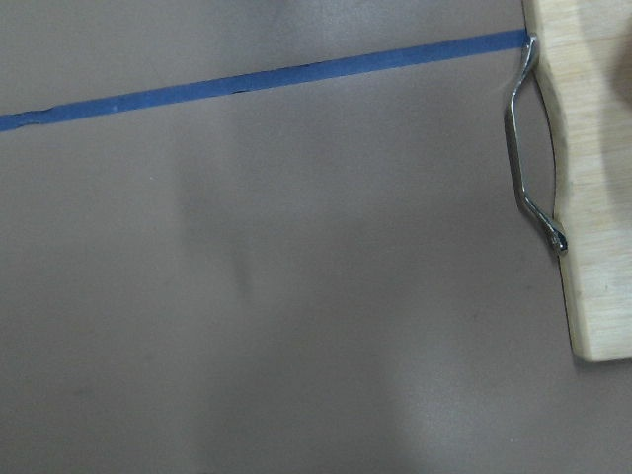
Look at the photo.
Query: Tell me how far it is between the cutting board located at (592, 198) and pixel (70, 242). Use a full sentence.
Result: A straight line from the cutting board located at (592, 198) to pixel (70, 242) would be 11.8 inches long.
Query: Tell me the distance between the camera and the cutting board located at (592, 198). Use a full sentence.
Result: Relative to the camera, the cutting board located at (592, 198) sits at a depth of 9.4 inches.
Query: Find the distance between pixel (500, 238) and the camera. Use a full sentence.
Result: Pixel (500, 238) is at a depth of 10.2 inches.
